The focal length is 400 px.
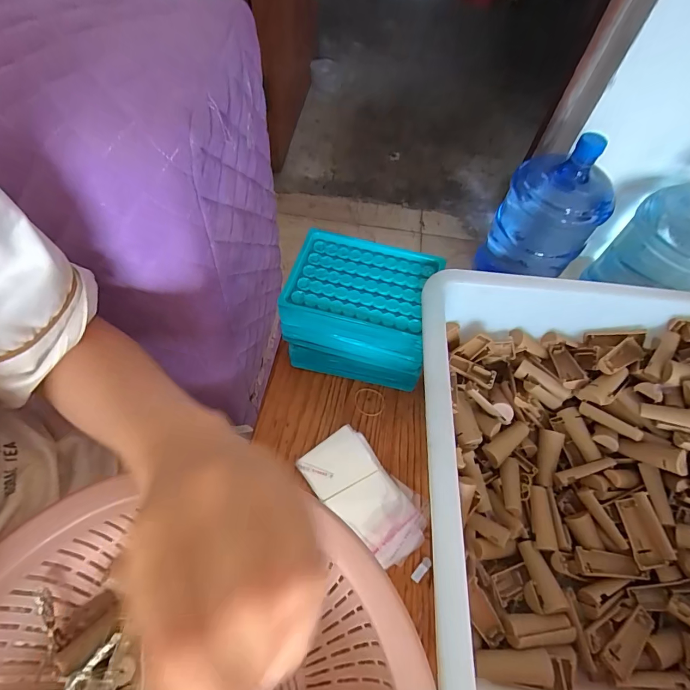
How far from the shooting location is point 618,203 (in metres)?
1.034

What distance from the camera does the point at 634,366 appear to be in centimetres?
35.3

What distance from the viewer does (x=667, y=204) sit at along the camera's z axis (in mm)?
927

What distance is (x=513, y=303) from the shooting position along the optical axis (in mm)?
360

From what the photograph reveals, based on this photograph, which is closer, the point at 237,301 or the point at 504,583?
the point at 504,583

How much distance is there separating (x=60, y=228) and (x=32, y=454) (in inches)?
6.73

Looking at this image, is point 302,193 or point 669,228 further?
point 302,193

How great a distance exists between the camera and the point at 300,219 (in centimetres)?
128.1

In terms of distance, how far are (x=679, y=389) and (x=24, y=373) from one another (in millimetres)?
479

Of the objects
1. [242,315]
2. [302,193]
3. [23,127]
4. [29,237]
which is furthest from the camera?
[302,193]

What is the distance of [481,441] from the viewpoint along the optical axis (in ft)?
1.134

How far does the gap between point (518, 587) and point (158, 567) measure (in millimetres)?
295

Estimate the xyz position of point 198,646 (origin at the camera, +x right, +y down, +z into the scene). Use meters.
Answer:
(-0.038, 0.078, 0.105)

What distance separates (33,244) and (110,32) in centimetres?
17.7

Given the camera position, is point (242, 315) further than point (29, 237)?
Yes

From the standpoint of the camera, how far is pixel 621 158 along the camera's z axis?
3.105ft

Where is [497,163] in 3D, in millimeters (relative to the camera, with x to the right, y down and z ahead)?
(521, -622, 1381)

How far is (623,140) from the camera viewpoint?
0.906 meters

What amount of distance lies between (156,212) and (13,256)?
0.089m

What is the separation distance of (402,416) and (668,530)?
229mm

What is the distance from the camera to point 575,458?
35.7 cm

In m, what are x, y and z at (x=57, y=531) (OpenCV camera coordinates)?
(-0.174, 0.113, 0.245)

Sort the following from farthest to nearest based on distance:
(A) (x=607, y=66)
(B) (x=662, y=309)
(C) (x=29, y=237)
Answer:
(A) (x=607, y=66) > (B) (x=662, y=309) > (C) (x=29, y=237)
